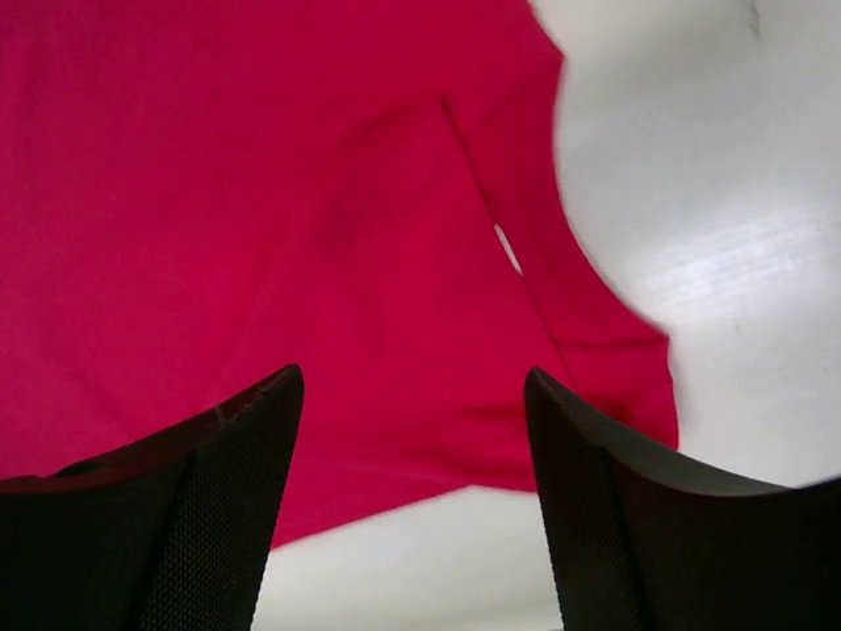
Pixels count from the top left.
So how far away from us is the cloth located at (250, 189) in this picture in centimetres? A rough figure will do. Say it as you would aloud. twenty-five centimetres
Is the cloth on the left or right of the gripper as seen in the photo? left
